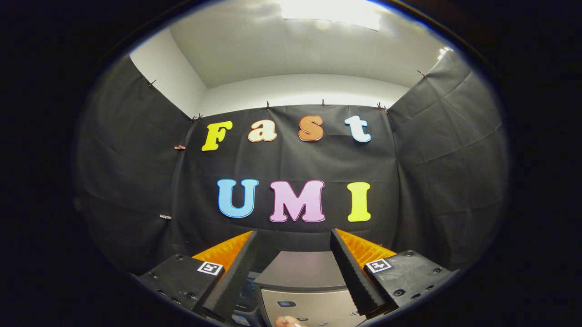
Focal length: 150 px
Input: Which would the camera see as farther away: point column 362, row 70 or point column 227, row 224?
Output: Point column 362, row 70.
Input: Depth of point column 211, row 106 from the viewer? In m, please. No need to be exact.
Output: 1.8 metres.
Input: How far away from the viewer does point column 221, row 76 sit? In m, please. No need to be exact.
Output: 1.8 metres.
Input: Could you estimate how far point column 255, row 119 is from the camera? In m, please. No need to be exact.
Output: 1.2 metres.
